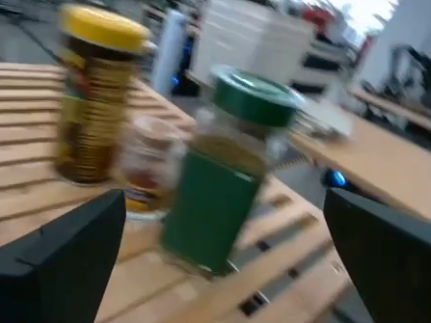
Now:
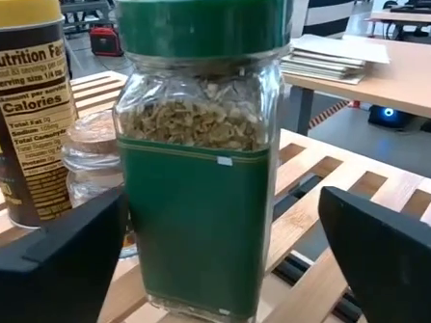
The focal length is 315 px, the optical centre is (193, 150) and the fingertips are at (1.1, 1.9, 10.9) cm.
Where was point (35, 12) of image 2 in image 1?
[132, 44]
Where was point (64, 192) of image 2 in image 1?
[102, 162]
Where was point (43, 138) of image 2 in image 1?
[104, 121]
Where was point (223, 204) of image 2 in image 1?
[228, 199]
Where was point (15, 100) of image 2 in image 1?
[99, 92]
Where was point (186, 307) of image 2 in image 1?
[180, 259]
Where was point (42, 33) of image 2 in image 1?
[130, 56]
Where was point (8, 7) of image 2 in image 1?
[121, 36]
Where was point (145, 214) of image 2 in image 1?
[182, 193]
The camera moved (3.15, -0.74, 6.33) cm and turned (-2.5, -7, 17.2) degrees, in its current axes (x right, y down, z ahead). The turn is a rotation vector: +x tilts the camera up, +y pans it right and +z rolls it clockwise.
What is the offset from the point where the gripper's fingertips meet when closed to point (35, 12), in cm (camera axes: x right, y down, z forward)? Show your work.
In image 1: (132, 44)
Lens distortion: small
With the camera's turn undone = (132, 44) rotated by (2.5, 7, -17.2) degrees = (140, 48)
Parallax in x = 140 - 35 = 105 px
Pixels from centre = 140 - 193 = -53 px
Depth = (focal length * move right - pixels from centre * move ahead) / parallax = (315 * 3.15 - (-53) * 6.33) / 105 = (992.25 - (-335.49)) / 105 = 1327.74 / 105 = 12.6 cm
Right of the camera ~ -6.4 cm
Down from the camera ~ -5.7 cm
From the fingertips = (right, down, depth) - fingertips = (-6.4, -5.7, 12.6) - (1.1, 1.9, 10.9) = (-7.5, -7.6, 1.7) cm
Would the fingertips close on that exact spot? no
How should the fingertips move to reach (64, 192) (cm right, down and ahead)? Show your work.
In image 1: (102, 162)
Lens distortion: small
With the camera's turn undone = (102, 162) rotated by (2.5, 7, -17.2) degrees = (147, 168)
Parallax in x = 147 - 64 = 83 px
Pixels from centre = 147 - 193 = -46 px
Depth = (focal length * move right - pixels from centre * move ahead) / parallax = (315 * 3.15 - (-46) * 6.33) / 83 = (992.25 - (-291.18)) / 83 = 1283.43 / 83 = 15.5 cm
Right of the camera = (x - centre x) * depth / focal length = (64 - 193) * 15.5 / 315 = -6.3 cm
Down from the camera = (y - centre y) * depth / focal length = (192 - 150) * 15.5 / 315 = 2.1 cm
From the fingertips = (right, down, depth) - fingertips = (-6.3, 2.1, 15.5) - (1.1, 1.9, 10.9) = (-7.4, 0.2, 4.6) cm
Would the fingertips close on that exact spot? no
